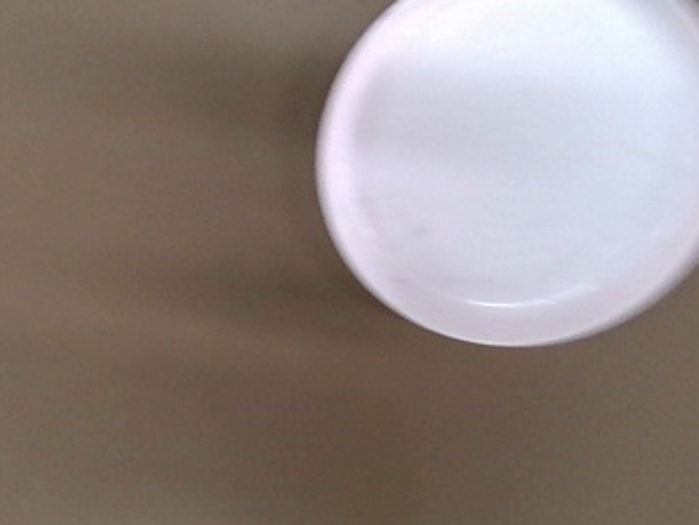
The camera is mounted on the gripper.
pixel (234, 114) z-depth (inches): 15.0
3D distance between pixel (633, 254) and pixel (234, 303) (inches): 8.0
distance camera to pixel (234, 303) (inches): 16.4
depth of pixel (296, 128) (inches): 15.1
pixel (98, 311) camera depth (inches): 16.5
dist pixel (234, 114) to pixel (98, 311) (inches): 5.2
distance pixel (481, 1) to pixel (296, 128) (inches): 4.0
